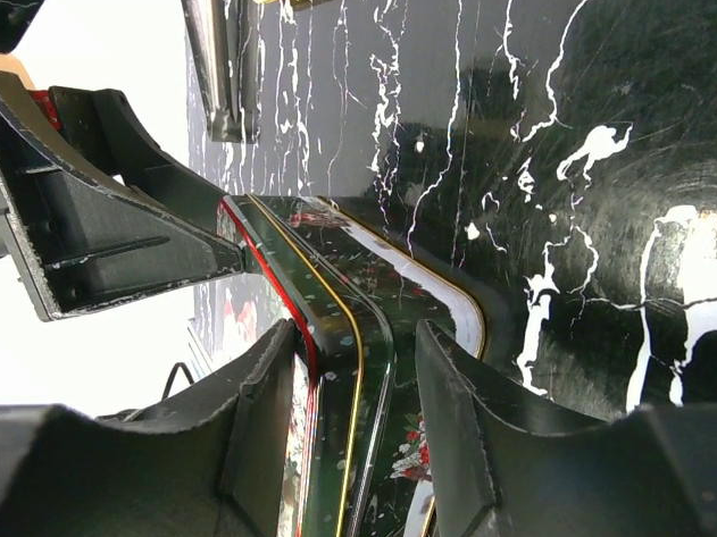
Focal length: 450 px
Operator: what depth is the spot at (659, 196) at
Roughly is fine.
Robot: 11 centimeters
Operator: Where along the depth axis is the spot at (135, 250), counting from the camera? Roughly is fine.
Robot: 20 centimeters
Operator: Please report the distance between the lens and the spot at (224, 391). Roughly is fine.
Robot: 8 centimeters
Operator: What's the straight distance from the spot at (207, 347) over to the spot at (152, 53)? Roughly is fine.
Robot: 44 centimeters
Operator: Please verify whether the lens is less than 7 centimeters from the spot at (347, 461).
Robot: No
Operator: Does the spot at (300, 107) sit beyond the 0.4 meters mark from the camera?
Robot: No
